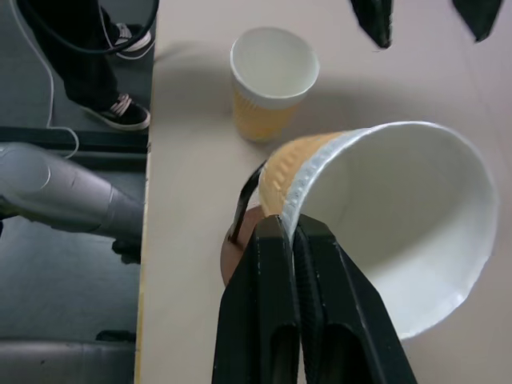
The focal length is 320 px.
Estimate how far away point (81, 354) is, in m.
0.430
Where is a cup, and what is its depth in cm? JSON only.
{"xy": [274, 64], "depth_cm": 29.3}
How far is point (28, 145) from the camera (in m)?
0.422
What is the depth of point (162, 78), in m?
0.339
